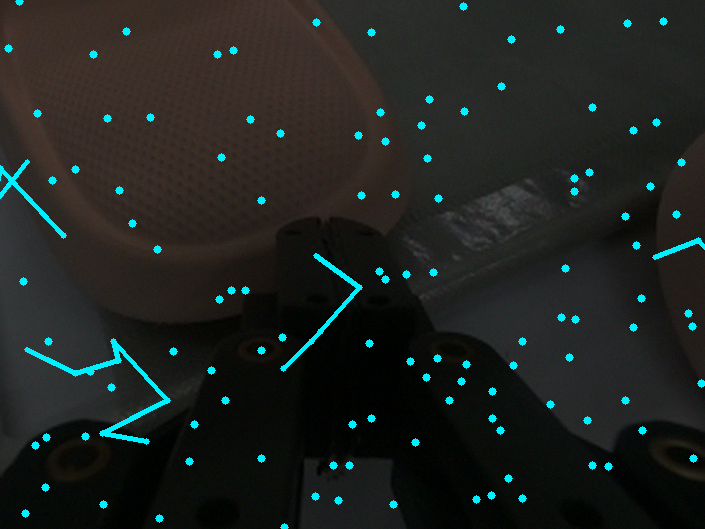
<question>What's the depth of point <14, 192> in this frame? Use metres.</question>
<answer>0.140</answer>
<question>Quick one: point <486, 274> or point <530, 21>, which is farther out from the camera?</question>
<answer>point <530, 21></answer>
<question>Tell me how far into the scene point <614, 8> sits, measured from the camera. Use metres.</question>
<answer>0.196</answer>
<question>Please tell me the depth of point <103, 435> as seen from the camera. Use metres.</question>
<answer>0.060</answer>
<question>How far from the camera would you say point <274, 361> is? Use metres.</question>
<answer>0.072</answer>
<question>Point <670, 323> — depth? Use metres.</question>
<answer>0.135</answer>
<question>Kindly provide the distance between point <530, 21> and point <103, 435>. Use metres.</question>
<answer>0.186</answer>
